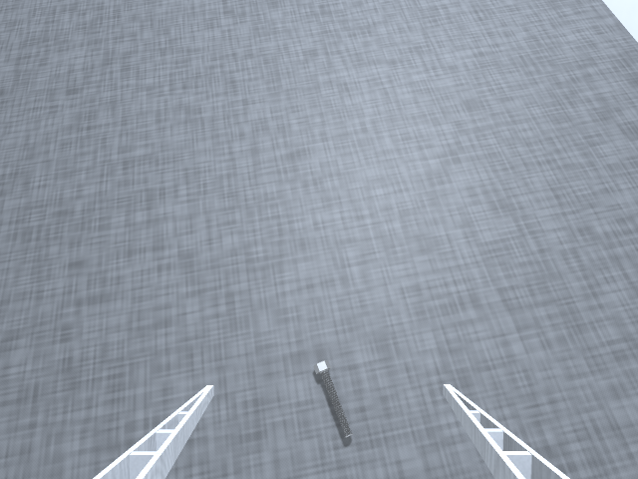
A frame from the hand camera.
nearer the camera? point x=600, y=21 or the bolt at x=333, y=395 The bolt at x=333, y=395
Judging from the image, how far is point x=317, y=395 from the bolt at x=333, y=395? 0.011 metres
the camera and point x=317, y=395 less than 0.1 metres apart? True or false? False
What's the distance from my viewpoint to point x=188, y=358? 0.231 metres
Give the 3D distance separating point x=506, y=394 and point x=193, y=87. 0.317 metres
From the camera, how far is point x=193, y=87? 0.332 metres
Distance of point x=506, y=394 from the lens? 0.216 metres
